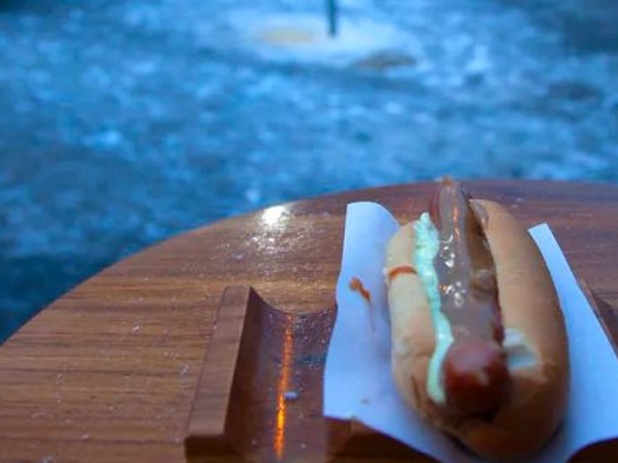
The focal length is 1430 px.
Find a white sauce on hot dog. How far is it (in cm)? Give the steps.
Pixel: (433, 298)
Endpoints: (423, 213), (441, 404)
Span in pixels = √((441 - 423)² + (404 - 213)²) = 192 px
Physical span ≈ 7.5 cm
Distance from the camera = focal length × physical span / span in pixels = 1430 × 7.5 / 192 = 55.9 cm
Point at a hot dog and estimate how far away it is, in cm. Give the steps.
Pixel: (477, 327)
Endpoints: (444, 179), (515, 459)
Span in pixels = √((515 - 444)² + (459 - 179)²) = 289 px
Physical span ≈ 10.4 cm
Distance from the camera = focal length × physical span / span in pixels = 1430 × 10.4 / 289 = 51.5 cm
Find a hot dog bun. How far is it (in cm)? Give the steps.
Pixel: (521, 342)
Endpoints: (474, 199), (523, 455)
Span in pixels = √((523 - 474)² + (455 - 199)²) = 261 px
Physical span ≈ 9.2 cm
Distance from the camera = focal length × physical span / span in pixels = 1430 × 9.2 / 261 = 50.4 cm
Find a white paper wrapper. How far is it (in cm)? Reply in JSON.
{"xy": [400, 422], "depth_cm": 50.3}
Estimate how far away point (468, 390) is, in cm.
47.8
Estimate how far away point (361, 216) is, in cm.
63.4
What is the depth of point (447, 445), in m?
0.504
